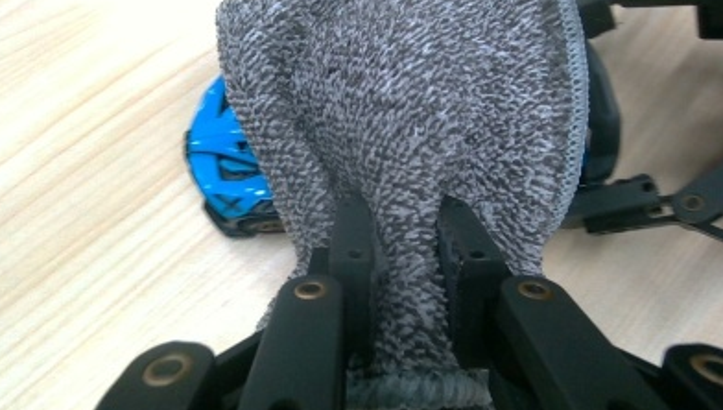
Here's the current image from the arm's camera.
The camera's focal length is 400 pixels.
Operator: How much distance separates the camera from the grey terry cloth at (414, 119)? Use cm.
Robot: 9.8 centimeters
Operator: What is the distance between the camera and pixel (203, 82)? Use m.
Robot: 0.171 meters
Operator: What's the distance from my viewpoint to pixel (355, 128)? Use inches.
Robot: 3.9 inches
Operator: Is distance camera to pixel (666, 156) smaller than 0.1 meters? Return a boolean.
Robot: False
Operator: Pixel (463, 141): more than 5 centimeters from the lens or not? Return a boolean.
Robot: True
